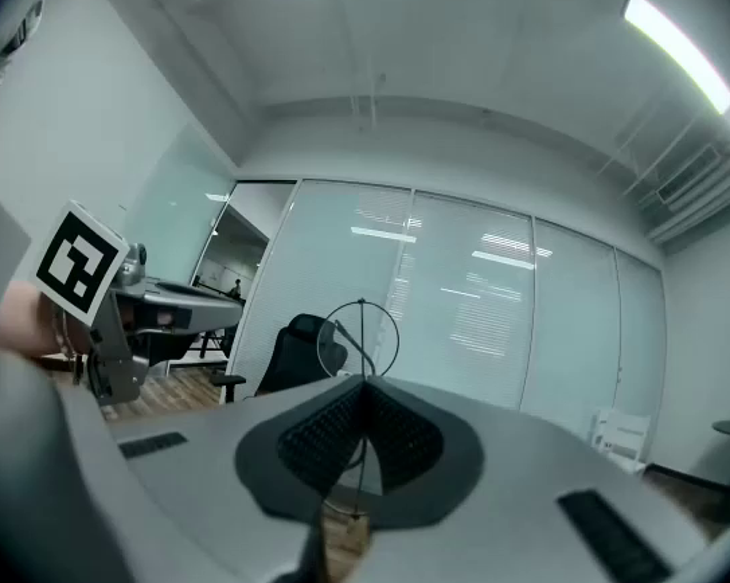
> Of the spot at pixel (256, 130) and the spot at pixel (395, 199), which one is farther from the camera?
The spot at pixel (256, 130) is more distant.
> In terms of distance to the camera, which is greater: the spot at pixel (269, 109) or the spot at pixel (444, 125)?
Looks like the spot at pixel (269, 109).
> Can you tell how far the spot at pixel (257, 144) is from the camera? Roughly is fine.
Looks like 2.1 meters.
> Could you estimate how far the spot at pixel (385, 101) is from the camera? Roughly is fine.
Depth: 1.8 meters.
